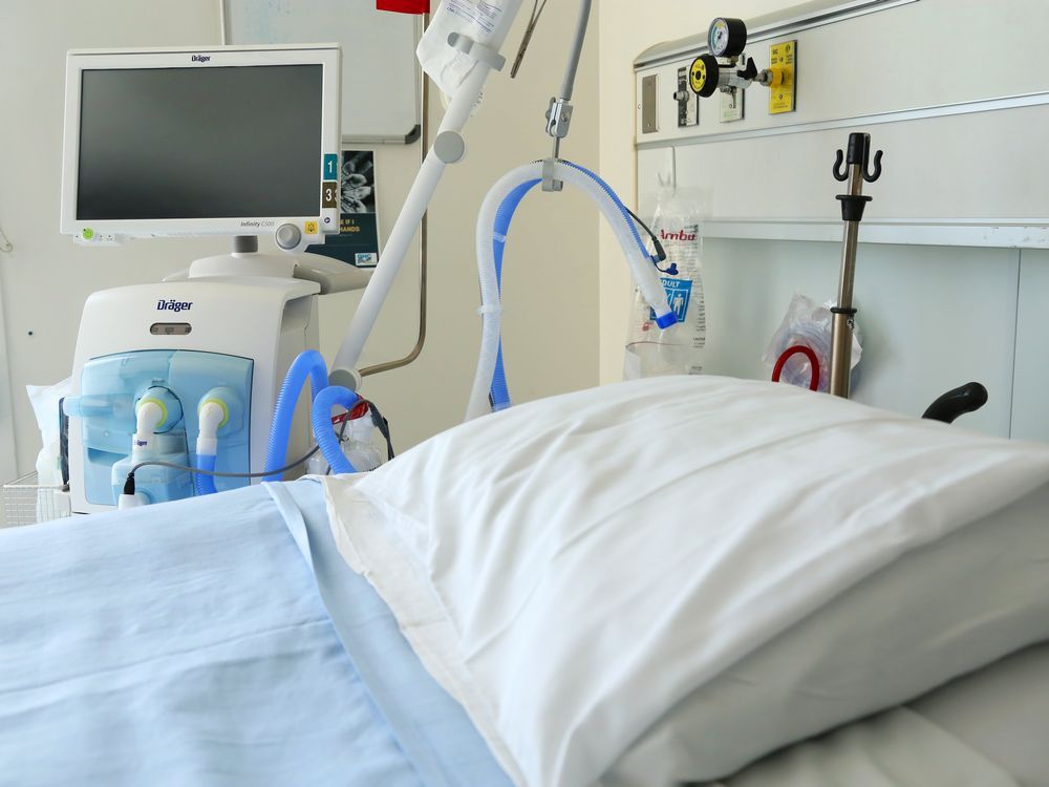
Would you say the cable at (292,466) or the plastic packaging bag at (678,295) is farther from the camera? the plastic packaging bag
Which of the spot at pixel (453,559) and the spot at pixel (105,188) is at the front, depth-wise? the spot at pixel (453,559)
For my depth test, please say which of the spot at pixel (718,622) and the spot at pixel (778,173) is the farther object. the spot at pixel (778,173)
